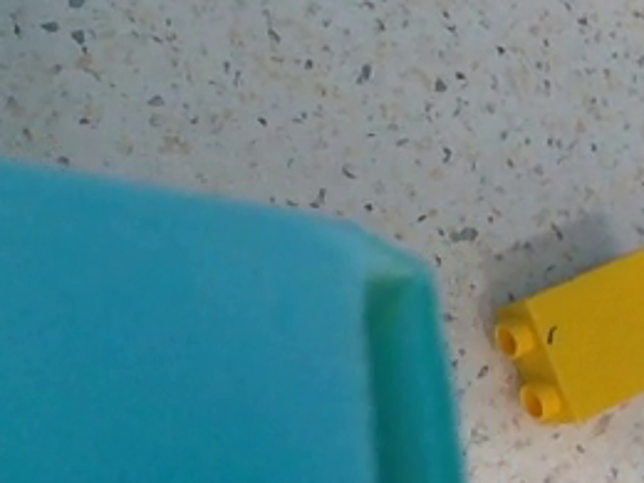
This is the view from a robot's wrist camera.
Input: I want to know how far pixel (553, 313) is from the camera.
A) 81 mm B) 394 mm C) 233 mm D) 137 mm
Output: C)
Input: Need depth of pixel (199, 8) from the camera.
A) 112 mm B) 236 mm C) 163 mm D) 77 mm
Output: B)
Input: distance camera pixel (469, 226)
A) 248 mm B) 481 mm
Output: A)
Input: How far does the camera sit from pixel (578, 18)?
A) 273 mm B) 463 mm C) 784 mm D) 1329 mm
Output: A)
